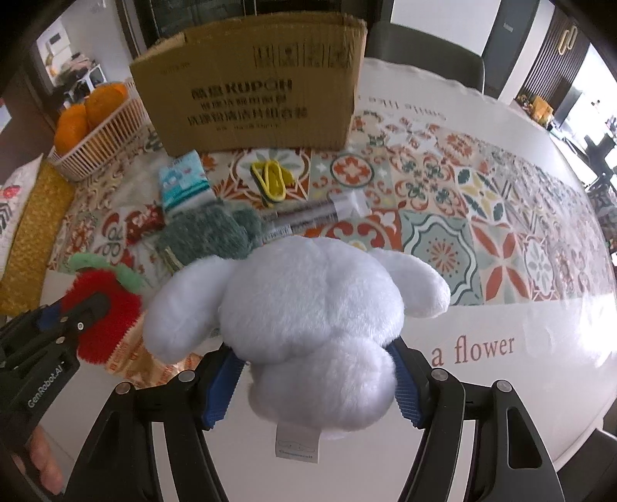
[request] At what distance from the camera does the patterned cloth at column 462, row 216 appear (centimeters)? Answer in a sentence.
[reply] The camera depth at the patterned cloth at column 462, row 216 is 23.2 centimetres.
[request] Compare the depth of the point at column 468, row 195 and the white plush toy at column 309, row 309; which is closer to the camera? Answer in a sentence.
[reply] Between the point at column 468, row 195 and the white plush toy at column 309, row 309, the lens is nearest to the white plush toy at column 309, row 309.
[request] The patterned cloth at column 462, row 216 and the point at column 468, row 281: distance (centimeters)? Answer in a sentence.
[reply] A straight line from the patterned cloth at column 462, row 216 to the point at column 468, row 281 would be 8.0 centimetres long.
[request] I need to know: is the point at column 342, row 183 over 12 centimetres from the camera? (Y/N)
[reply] Y
